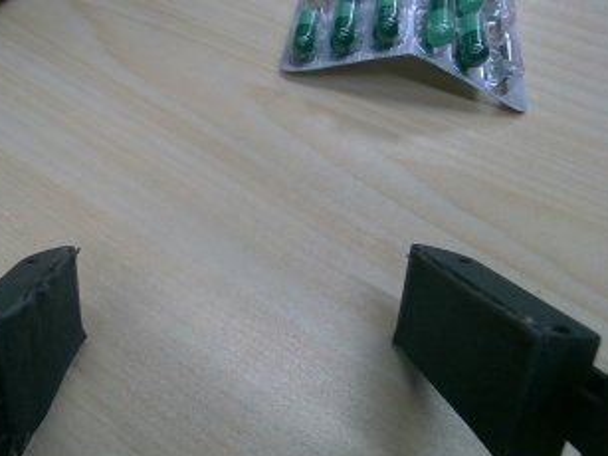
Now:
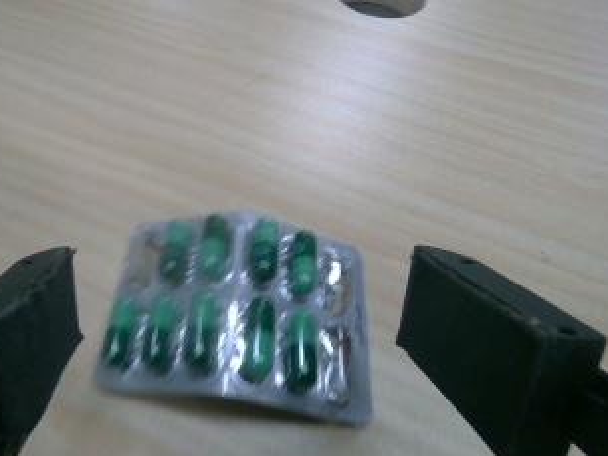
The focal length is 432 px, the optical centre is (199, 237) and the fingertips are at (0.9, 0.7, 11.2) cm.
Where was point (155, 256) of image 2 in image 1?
out of view
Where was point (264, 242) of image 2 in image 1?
out of view
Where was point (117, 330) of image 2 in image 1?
[306, 24]
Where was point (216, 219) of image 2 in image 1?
out of view
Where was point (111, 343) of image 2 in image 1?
[300, 36]
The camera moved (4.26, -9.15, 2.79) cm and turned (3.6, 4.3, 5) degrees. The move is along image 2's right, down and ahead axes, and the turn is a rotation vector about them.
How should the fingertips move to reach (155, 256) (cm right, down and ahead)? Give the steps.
Same point in image 1: out of view, so can't triangulate
Estimated depth ≈ 13.9 cm
Right of the camera = (x - centre x) × depth / focal length = (155 - 199) × 13.9 / 432 = -1.4 cm
Down from the camera = (y - centre y) × depth / focal length = (256 - 237) × 13.9 / 432 = 0.6 cm
From the fingertips = (right, down, depth) - fingertips = (-1.4, 0.6, 13.9) - (0.9, 0.7, 11.2) = (-2.3, -0.1, 2.7) cm
Between the fingers? no
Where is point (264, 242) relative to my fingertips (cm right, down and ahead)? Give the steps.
Same point in image 1: out of view, so can't triangulate
Estimated depth ≈ 13.0 cm
Right of the camera = (x - centre x) × depth / focal length = (264 - 199) × 13.0 / 432 = 2.0 cm
Down from the camera = (y - centre y) × depth / focal length = (242 - 237) × 13.0 / 432 = 0.2 cm
From the fingertips = (right, down, depth) - fingertips = (2.0, 0.2, 13.0) - (0.9, 0.7, 11.2) = (1.1, -0.5, 1.8) cm
Between the fingers? no
